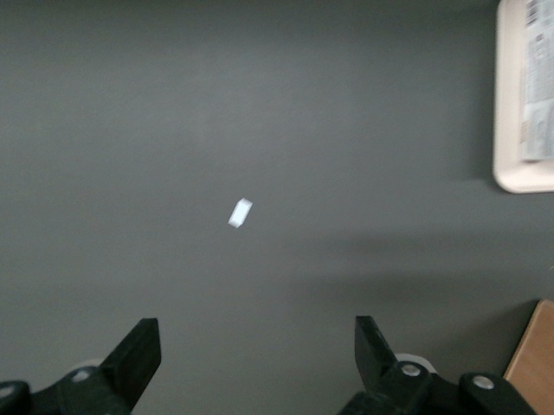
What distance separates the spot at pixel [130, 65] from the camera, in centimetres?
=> around 48.1 centimeters
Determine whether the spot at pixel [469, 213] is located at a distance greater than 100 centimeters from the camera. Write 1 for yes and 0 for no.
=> 0
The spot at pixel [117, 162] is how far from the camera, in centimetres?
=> around 50.5 centimeters
